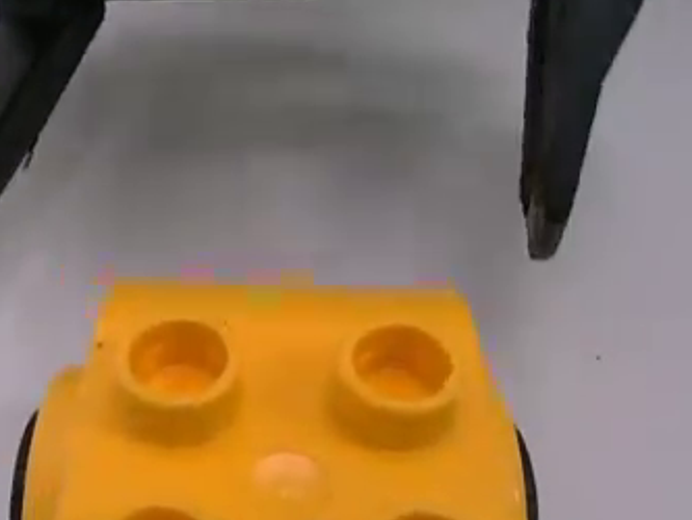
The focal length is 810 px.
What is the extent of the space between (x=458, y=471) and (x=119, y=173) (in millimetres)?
120

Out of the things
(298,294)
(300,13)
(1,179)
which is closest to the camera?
(298,294)

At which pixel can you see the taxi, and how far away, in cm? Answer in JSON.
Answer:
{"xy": [279, 477], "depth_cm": 7.5}

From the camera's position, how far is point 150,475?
74mm

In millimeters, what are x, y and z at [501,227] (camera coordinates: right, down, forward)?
(32, -6, 174)

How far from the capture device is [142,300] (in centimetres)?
8.9

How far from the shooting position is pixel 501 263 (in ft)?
0.543

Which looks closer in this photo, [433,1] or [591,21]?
[591,21]

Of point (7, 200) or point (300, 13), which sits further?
point (300, 13)

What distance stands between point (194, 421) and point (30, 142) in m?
0.091

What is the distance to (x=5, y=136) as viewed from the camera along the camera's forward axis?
5.43 inches

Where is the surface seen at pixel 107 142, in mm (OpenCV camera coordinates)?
(-54, -26, 184)

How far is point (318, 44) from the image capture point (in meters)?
0.225

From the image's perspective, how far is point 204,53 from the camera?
0.217 meters

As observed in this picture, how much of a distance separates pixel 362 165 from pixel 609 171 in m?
0.056

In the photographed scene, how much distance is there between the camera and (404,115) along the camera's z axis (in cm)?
20.3

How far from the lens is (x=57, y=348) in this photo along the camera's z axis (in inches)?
5.38
